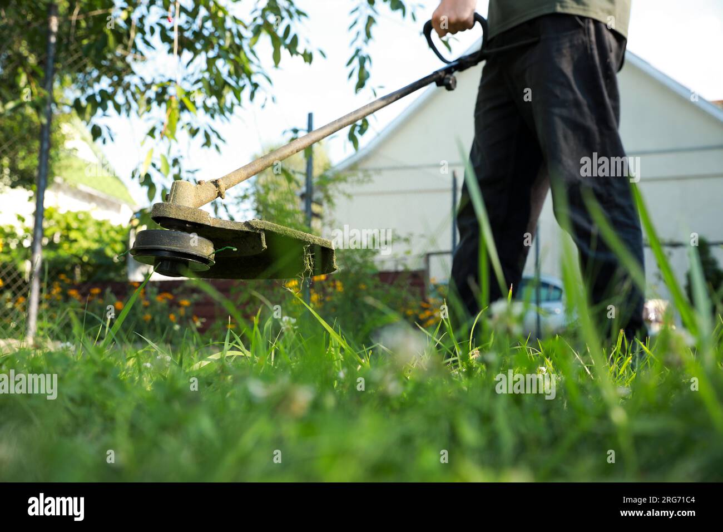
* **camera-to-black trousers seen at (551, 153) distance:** 2.67 m
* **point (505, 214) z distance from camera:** 2.95 m
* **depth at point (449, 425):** 1.67 m
